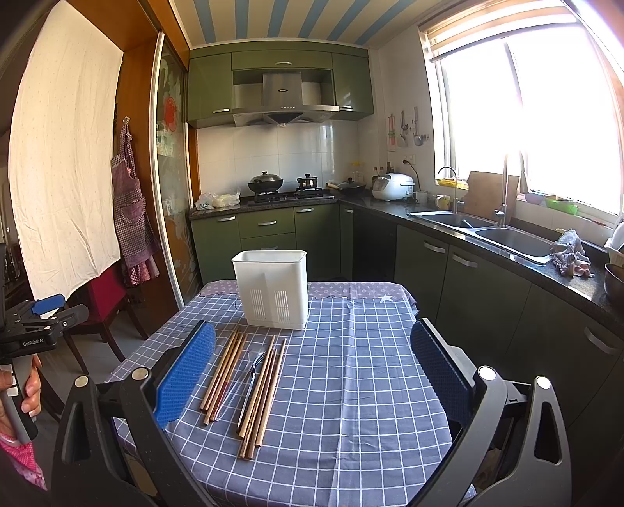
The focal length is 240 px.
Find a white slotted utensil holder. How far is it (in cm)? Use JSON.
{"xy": [273, 289], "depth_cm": 46.5}
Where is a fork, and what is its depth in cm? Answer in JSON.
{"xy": [252, 384], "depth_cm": 34.2}
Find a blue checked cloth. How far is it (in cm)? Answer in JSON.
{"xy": [371, 371], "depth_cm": 36.7}
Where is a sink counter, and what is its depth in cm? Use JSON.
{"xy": [507, 238], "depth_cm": 85.4}
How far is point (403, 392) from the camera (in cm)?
31.0
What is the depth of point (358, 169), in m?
2.45
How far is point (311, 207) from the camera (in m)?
2.00
